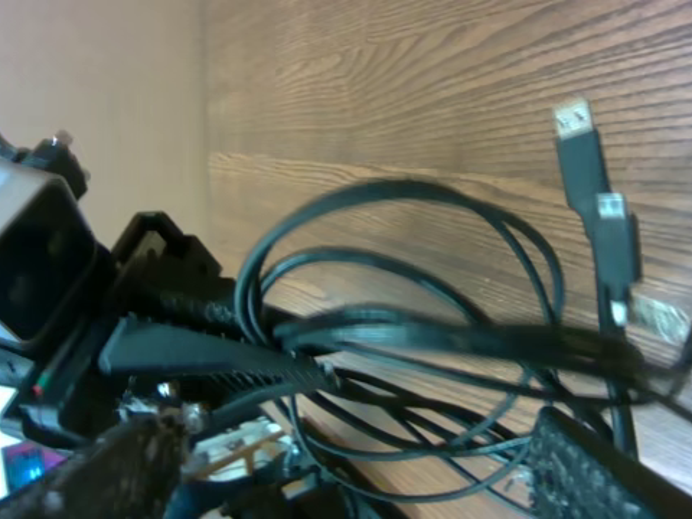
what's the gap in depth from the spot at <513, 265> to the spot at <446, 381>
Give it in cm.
7.3
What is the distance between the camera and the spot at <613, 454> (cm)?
7.0
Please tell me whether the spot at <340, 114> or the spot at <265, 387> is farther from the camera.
spot at <340, 114>
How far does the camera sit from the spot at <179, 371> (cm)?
16.4
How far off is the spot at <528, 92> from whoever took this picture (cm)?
33.4
